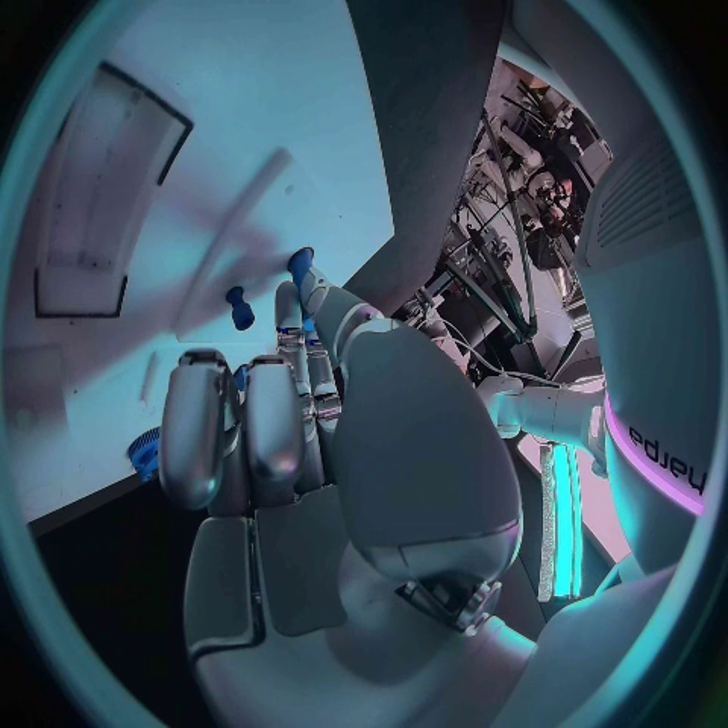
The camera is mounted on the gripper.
- What is the distance between the camera and the point at [381, 287]?
a) 35.6 cm b) 73.1 cm
- a)
- What is the distance between the camera and the point at [185, 346]?
a) 23.7 cm b) 8.1 cm c) 11.5 cm d) 16.6 cm
- c)
- What is the distance between the camera and the point at [351, 158]?
a) 10.2 cm b) 6.0 cm
- a)
- What is the distance between the camera and the point at [422, 258]?
a) 57.9 cm b) 38.2 cm c) 87.7 cm d) 132.8 cm
- b)
- What is the distance between the camera and the point at [348, 141]?
a) 5.6 cm b) 9.0 cm
- b)
- What is the distance between the camera and the point at [448, 313]?
a) 137.9 cm b) 82.0 cm
- a)
- How far back from the lens is the point at [196, 284]?
a) 9.1 cm b) 4.3 cm c) 2.1 cm
- a)
- How far is the point at [422, 258] away from the point at [381, 287]?
a) 16.3 cm b) 24.0 cm c) 11.1 cm d) 7.5 cm
- c)
